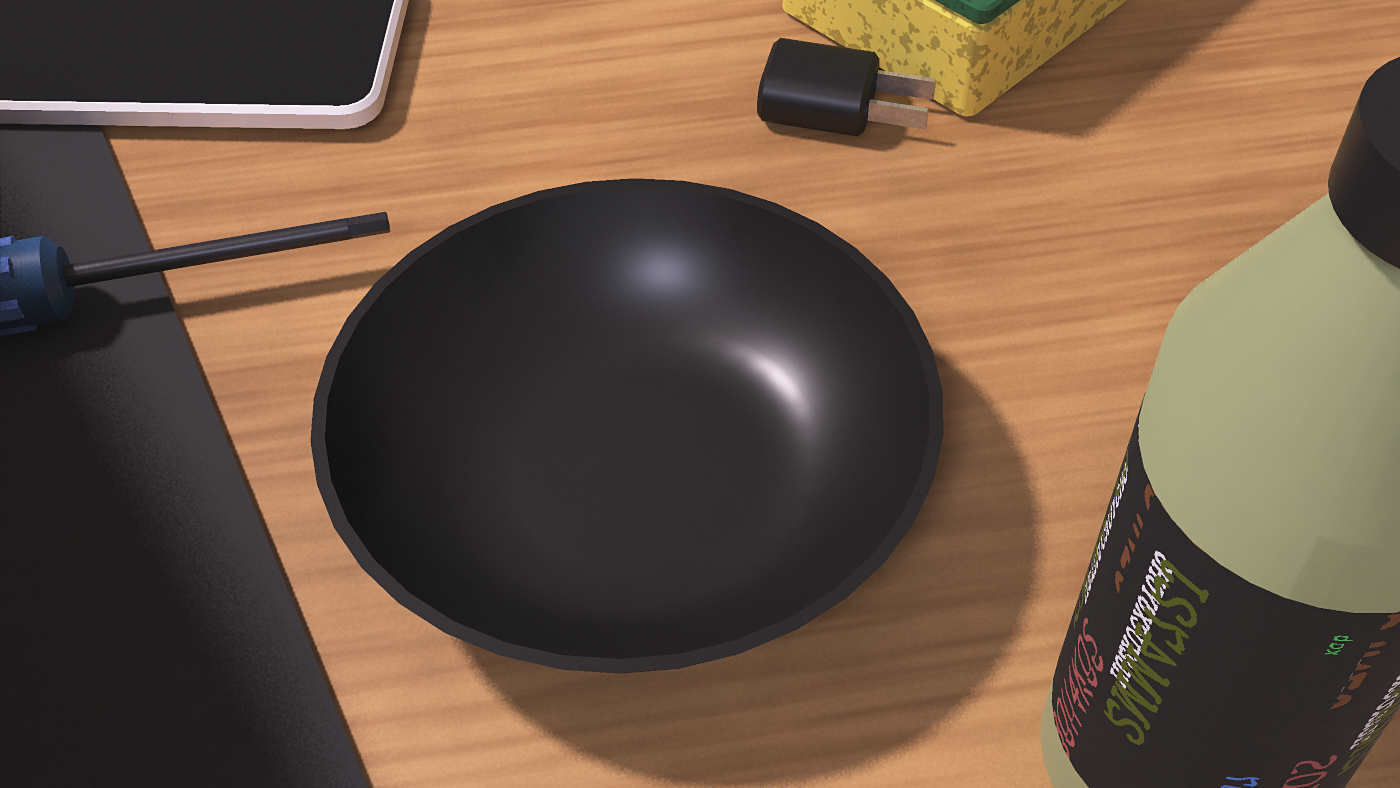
If I drew a straight line from the bowl at column 627, row 425 to the plug at column 835, row 89, how long would it be?
A. 1075 mm
B. 120 mm
C. 517 mm
D. 249 mm
-> B
What's the camera's distance to pixel column 27, row 696?
A. 331 mm
B. 162 mm
-> A
How far away from the viewer does pixel column 1269, row 771 sit?
A. 131 mm
B. 268 mm
-> B
